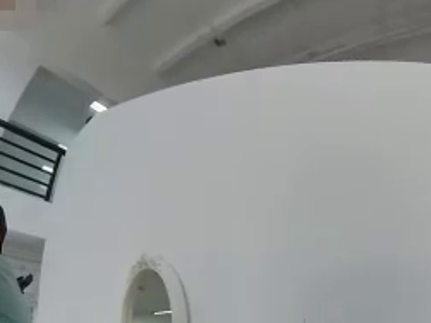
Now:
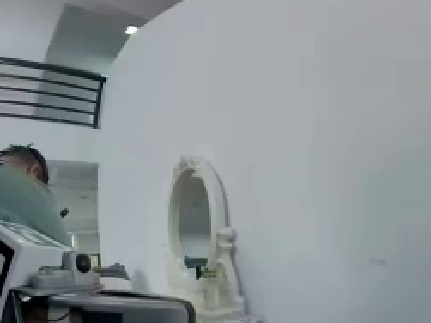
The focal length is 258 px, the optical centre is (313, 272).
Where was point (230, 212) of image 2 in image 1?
[192, 316]
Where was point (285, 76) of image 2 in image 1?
[252, 190]
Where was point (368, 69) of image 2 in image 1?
[330, 192]
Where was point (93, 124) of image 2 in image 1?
[46, 196]
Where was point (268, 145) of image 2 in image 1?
[234, 255]
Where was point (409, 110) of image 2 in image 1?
[368, 233]
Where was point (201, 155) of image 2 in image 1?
[162, 256]
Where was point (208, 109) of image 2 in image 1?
[172, 209]
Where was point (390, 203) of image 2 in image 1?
[355, 317]
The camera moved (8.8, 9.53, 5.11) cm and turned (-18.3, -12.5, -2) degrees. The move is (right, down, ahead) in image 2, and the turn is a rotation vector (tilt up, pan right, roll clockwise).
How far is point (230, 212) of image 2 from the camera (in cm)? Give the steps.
Same point in image 1: (192, 316)
Lens distortion: too large to triangulate
Depth ≈ 111.7 cm
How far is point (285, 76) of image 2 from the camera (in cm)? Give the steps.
Same point in image 1: (252, 190)
Lens distortion: too large to triangulate
Depth ≈ 87.6 cm
